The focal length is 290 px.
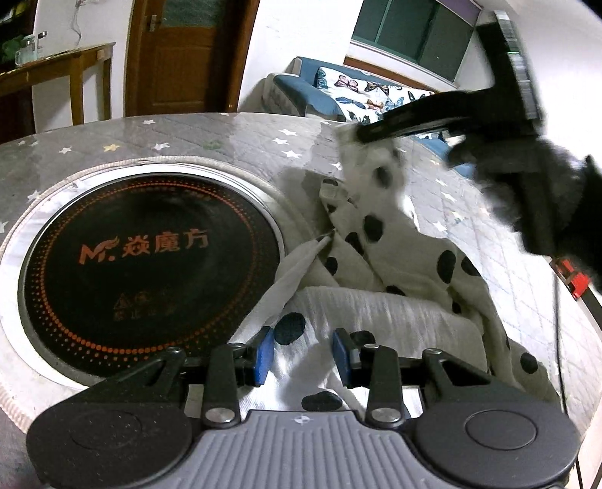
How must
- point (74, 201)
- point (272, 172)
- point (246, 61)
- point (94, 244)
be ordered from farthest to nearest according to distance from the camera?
point (246, 61)
point (272, 172)
point (74, 201)
point (94, 244)

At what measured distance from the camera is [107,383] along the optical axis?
6.0 centimetres

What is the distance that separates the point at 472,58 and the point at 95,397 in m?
4.21

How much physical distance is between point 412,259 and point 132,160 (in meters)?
0.32

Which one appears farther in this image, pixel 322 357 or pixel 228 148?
pixel 228 148

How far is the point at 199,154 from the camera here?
0.33m

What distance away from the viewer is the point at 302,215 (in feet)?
0.91

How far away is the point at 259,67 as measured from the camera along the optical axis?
5.878 ft

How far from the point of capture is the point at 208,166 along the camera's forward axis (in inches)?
12.46

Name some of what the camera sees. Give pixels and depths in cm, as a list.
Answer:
- star-print tabletop (187, 138): 35.7 cm
- round induction hob (149, 264): 19.2 cm
- spotted garment (397, 264): 20.3 cm

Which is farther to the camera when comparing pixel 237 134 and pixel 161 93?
pixel 161 93

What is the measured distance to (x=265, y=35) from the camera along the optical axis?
1.62 metres

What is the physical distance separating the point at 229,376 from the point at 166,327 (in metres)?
0.10

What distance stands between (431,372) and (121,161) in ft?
1.19

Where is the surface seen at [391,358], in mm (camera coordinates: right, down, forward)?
(32, 39, 90)

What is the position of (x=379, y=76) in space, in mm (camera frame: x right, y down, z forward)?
(697, -1530, 2174)

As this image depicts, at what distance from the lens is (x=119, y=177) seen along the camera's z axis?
0.27m

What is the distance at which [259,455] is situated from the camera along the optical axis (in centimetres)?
4.4
